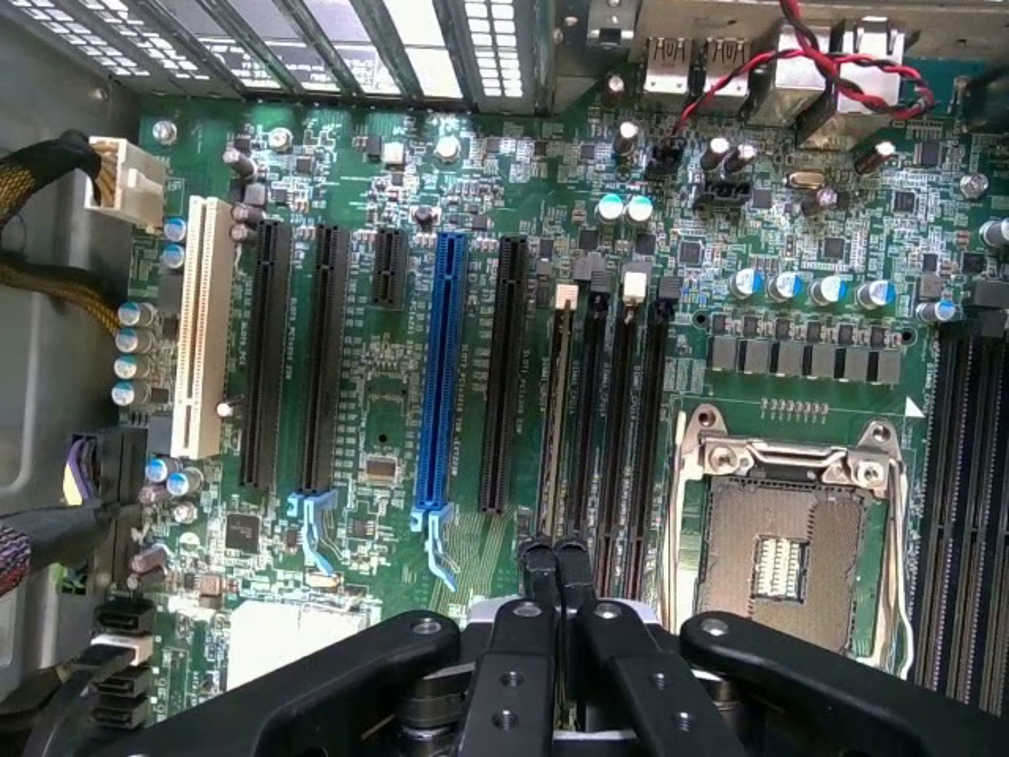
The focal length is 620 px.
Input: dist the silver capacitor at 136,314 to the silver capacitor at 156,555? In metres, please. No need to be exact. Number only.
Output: 0.08
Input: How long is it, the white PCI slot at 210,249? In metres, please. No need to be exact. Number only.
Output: 0.08
